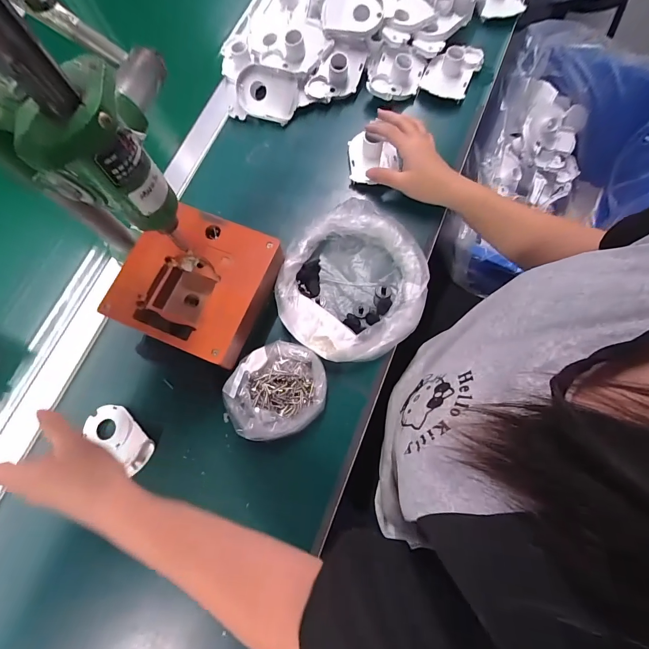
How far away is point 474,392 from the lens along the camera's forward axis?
27.4cm

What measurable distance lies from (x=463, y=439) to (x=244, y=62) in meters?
0.590

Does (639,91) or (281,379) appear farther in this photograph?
(639,91)

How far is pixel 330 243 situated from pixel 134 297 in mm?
237

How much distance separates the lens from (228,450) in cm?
39.8

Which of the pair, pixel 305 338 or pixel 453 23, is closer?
pixel 305 338

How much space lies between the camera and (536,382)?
242mm

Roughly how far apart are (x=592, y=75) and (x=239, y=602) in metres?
1.025

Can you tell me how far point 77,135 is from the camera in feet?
0.635

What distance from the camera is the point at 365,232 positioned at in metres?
0.437

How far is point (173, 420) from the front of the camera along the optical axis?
0.404m

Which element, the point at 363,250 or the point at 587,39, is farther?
the point at 587,39

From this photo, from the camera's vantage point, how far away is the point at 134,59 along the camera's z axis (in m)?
0.248

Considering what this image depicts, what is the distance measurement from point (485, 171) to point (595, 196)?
430mm

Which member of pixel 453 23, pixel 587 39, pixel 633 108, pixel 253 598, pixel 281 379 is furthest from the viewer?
pixel 633 108

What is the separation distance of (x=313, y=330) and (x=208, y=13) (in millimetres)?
1220

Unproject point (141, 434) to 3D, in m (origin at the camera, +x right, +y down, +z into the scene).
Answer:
(-0.207, 0.124, 0.393)

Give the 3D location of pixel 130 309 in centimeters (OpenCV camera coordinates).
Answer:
(-20.7, -1.6, 37.1)

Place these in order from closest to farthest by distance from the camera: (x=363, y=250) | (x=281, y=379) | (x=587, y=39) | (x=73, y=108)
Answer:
1. (x=73, y=108)
2. (x=281, y=379)
3. (x=363, y=250)
4. (x=587, y=39)

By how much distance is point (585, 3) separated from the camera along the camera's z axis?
837 mm

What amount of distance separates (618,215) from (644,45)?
658 mm

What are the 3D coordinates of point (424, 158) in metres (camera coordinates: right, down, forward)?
(0.121, -0.200, 0.420)

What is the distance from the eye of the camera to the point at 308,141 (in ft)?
1.658
